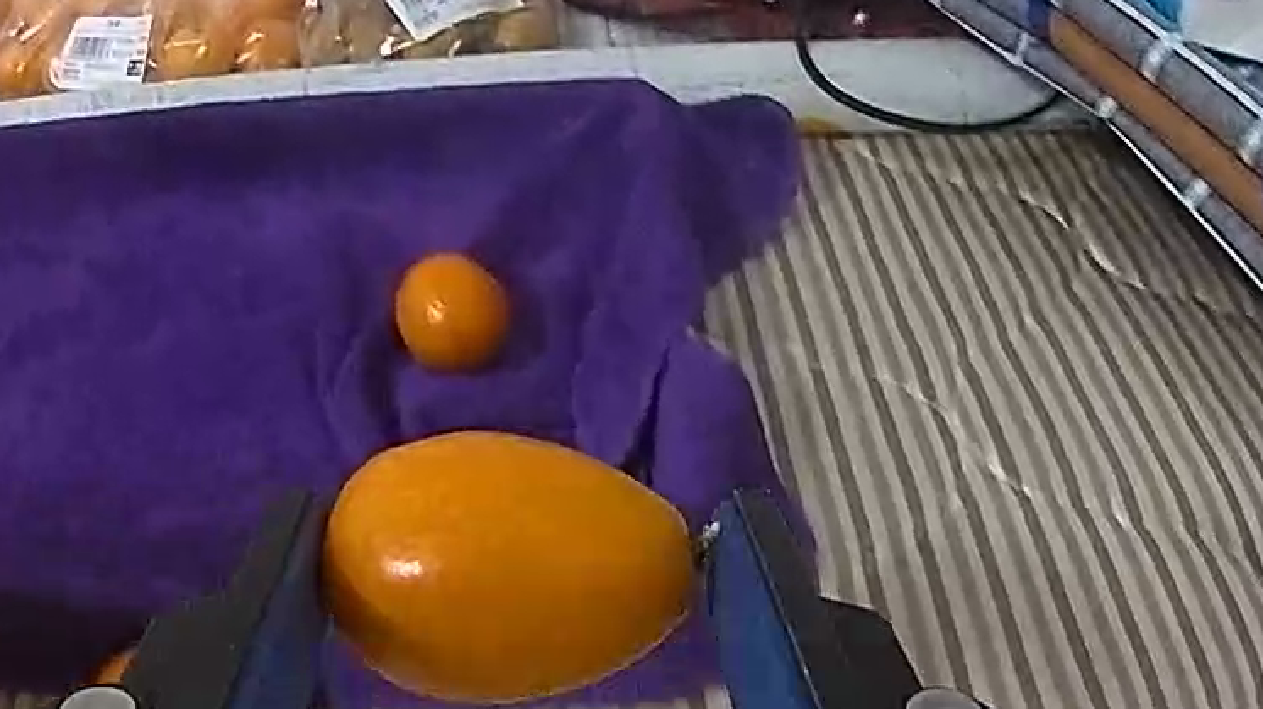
Q: How wide is the oval orange-yellow fruit at pixel (485, 569), so I know how far to open the claw, in m?
A: 0.041 metres
Q: Need the closer of the towel at pixel (146, 317) and the oval orange-yellow fruit at pixel (485, 569) to the camera.
A: The oval orange-yellow fruit
